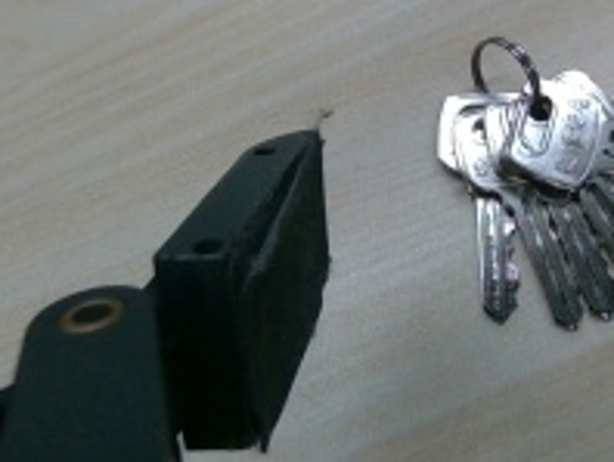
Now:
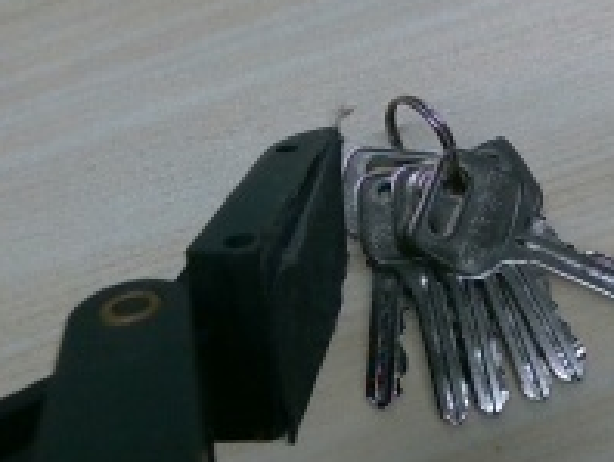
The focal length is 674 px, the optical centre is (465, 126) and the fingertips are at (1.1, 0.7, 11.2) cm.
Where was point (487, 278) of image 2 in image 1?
[582, 189]
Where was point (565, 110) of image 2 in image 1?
out of view
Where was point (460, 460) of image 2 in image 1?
[581, 364]
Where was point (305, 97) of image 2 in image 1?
[403, 66]
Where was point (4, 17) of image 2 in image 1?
[155, 43]
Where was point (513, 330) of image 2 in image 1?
out of view
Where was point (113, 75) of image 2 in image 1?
[244, 76]
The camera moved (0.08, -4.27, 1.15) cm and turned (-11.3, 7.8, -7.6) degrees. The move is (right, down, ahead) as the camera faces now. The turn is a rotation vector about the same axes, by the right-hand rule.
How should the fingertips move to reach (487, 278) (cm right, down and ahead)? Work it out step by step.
Match in image 1: (582, 189)
Lens distortion: small
Corrected for the turn = (582, 189) rotated by (11.3, -7.8, 7.6) degrees = (489, 65)
Disparity in y = 65 − 278 = -213 px
Pixels from centre = 65 − 126 = -61 px
Depth = (focal length × move down − pixels from centre × move ahead) / disparity = (674 × (-4.27) − (-61) × 1.15) / (-213) = (-2877.98 − (-70.15)) / (-213) = -2807.83 / (-213) = 13.2 cm
Right of the camera = (x − centre x) × depth / focal length = (487 − 465) × 13.2 / 674 = 0.4 cm
Down from the camera = (y − centre y) × depth / focal length = (278 − 126) × 13.2 / 674 = 3.0 cm
From the fingertips = (right, down, depth) − fingertips = (0.4, 3.0, 13.2) − (1.1, 0.7, 11.2) = (-0.7, 2.3, 2.0) cm
If I closed now, would that point be between the fingertips? no
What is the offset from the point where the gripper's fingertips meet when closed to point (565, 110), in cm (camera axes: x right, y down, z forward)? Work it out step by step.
Match in image 1: out of view, so can't triangulate
Depth ≈ 14.7 cm
Right of the camera = (x − centre x) × depth / focal length = (565 − 465) × 14.7 / 674 = 2.2 cm
Down from the camera = (y − centre y) × depth / focal length = (110 − 126) × 14.7 / 674 = -0.3 cm
From the fingertips = (right, down, depth) − fingertips = (2.2, -0.3, 14.7) − (1.1, 0.7, 11.2) = (1.1, -1.0, 3.5) cm
If I closed now, would that point be between the fingertips? no
